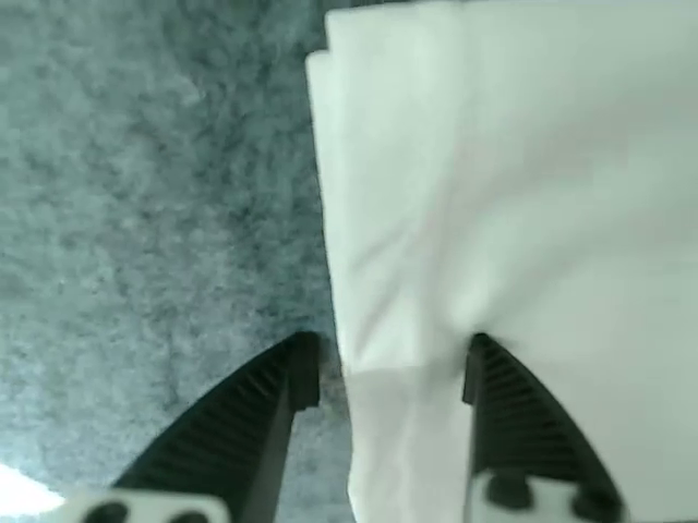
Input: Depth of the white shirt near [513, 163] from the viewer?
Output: Approx. 9.4 cm
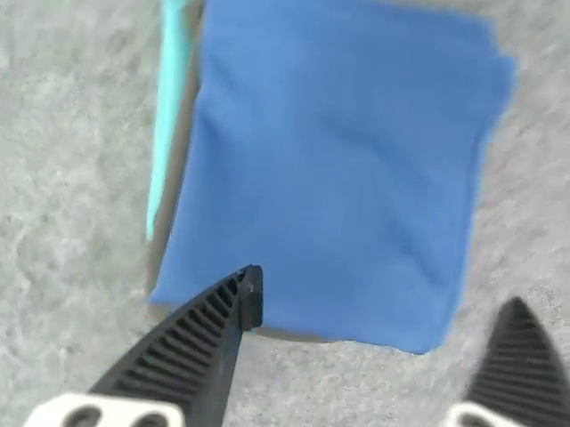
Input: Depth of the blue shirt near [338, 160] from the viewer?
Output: Approx. 20.9 cm
